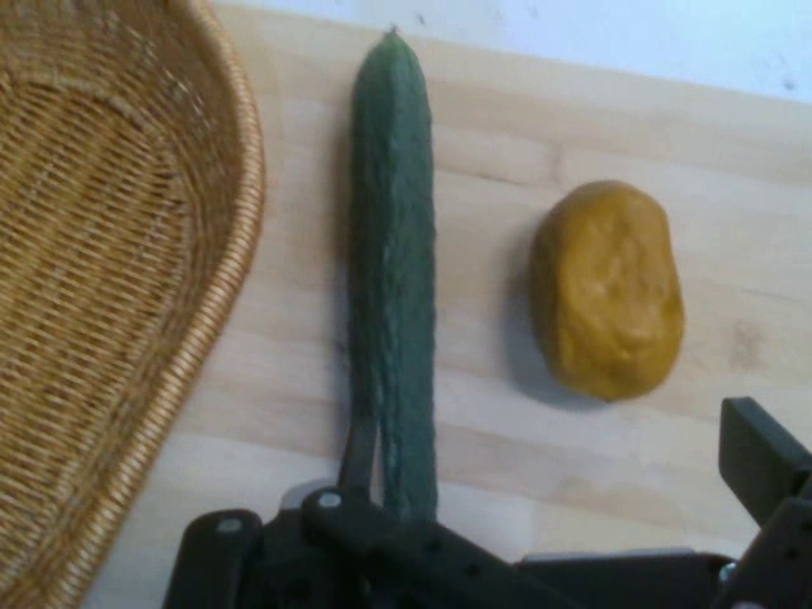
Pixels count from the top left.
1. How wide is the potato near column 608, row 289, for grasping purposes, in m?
0.061 m
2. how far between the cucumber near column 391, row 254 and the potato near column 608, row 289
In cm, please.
8.9 cm
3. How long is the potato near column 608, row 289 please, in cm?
9.2 cm
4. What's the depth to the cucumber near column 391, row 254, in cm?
32.2 cm
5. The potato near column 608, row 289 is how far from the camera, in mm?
306 mm
